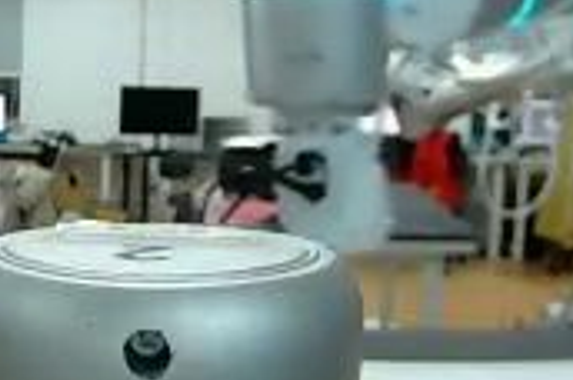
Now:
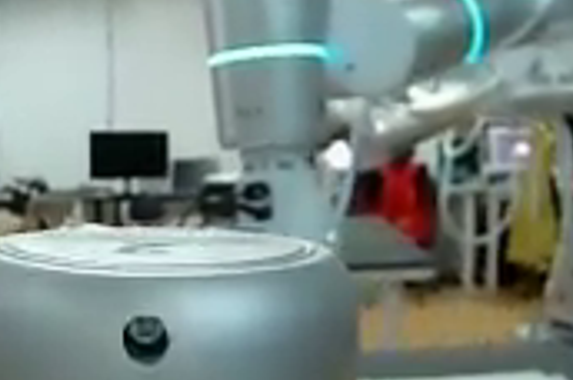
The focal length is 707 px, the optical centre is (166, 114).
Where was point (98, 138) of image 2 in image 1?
[129, 92]
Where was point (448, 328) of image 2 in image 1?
[477, 306]
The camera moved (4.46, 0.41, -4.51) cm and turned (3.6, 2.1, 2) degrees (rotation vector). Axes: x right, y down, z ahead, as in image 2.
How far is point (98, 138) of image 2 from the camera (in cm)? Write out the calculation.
In image 1: (129, 92)
Lens distortion: small
Corrected for the turn = (129, 92) rotated by (-3.6, -2.1, -2) degrees = (103, 138)
Disparity in x = 103 - 98 = 5 px, too small to triangulate
Estimated depth: about 468.8 cm
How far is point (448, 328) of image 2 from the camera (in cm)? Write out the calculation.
In image 1: (477, 306)
Lens distortion: too large to triangulate
Estimated depth: about 339.5 cm
